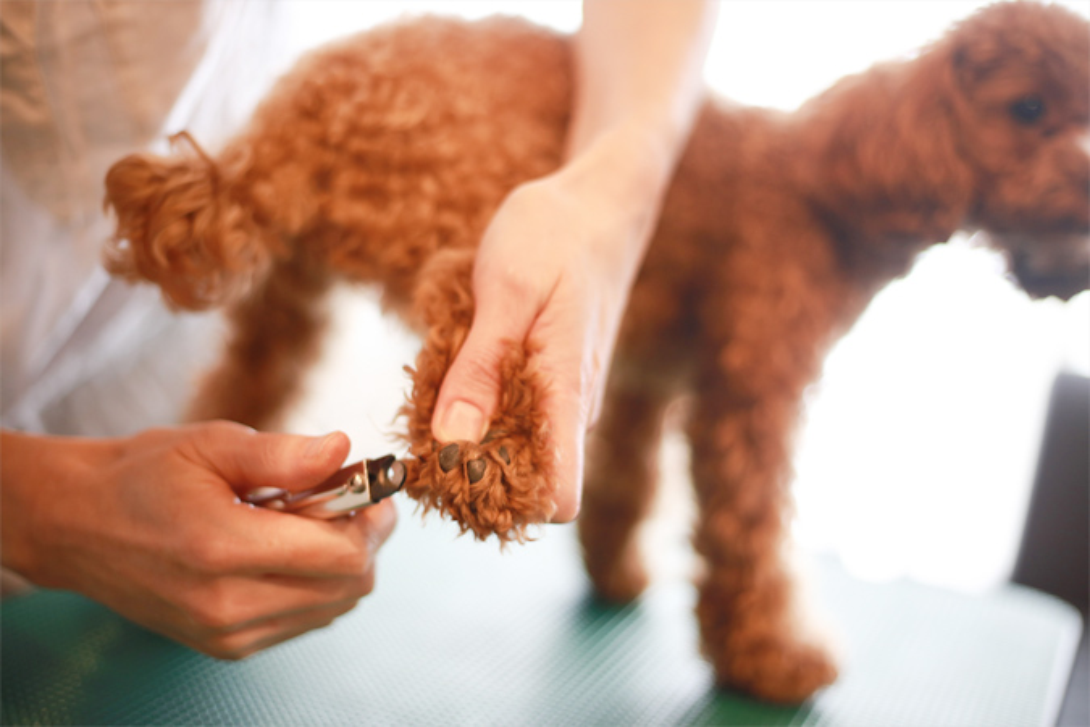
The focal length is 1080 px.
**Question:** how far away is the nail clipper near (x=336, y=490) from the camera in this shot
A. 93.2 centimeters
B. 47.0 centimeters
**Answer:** B

